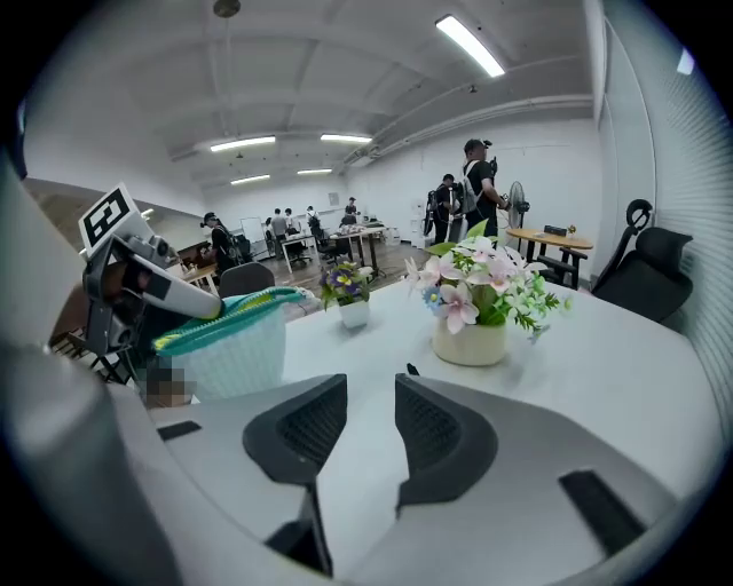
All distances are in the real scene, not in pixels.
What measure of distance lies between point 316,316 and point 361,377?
0.810 ft

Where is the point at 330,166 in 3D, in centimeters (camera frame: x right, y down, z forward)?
(-130.4, -403.8, 485.9)

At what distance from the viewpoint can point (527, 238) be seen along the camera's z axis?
4.286 feet

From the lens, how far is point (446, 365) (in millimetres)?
263

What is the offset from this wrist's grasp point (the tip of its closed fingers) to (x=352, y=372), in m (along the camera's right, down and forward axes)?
(-0.024, 0.087, 0.171)

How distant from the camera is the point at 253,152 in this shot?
3244mm

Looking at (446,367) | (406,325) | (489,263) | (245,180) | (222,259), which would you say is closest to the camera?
(489,263)

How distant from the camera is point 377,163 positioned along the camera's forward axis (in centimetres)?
465.9

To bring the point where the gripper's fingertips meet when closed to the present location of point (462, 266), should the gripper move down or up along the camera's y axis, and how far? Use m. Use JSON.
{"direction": "up", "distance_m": 0.089}

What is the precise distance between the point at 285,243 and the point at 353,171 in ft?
12.308

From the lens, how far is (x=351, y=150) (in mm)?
4297

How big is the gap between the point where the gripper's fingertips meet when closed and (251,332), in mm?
121

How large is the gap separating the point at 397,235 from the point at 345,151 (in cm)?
302.4

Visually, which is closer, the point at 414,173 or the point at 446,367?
the point at 446,367

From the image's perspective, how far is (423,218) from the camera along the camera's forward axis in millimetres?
4062

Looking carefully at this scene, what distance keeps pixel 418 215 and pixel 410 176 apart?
1081mm

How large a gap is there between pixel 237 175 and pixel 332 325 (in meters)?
6.246

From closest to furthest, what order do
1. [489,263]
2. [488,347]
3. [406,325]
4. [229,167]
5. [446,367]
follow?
[489,263]
[488,347]
[446,367]
[406,325]
[229,167]

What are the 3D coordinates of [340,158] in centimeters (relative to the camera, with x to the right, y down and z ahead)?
(-95.7, -424.4, 473.6)

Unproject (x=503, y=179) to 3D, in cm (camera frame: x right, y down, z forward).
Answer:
(234.1, -197.2, 230.0)

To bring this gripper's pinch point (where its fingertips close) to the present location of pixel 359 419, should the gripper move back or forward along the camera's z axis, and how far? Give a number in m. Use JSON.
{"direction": "forward", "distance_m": 0.093}

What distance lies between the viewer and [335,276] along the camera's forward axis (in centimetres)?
34.0

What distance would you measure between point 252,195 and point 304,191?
1.629 metres

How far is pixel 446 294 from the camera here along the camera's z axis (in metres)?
0.233

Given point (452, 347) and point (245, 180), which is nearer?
point (452, 347)

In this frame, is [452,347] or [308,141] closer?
[452,347]

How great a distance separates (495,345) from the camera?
228mm
